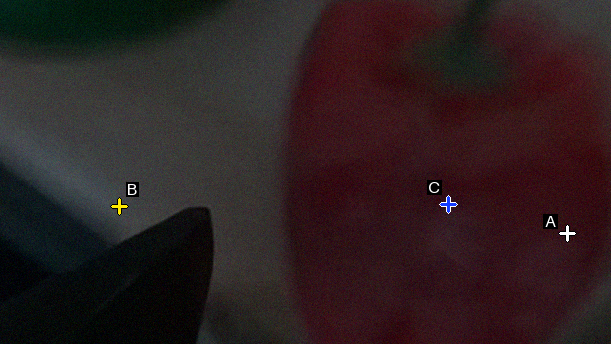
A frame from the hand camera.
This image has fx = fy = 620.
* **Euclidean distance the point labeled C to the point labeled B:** 10.9 centimeters
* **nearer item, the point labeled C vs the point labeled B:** the point labeled C
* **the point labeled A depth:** 10.3 centimeters
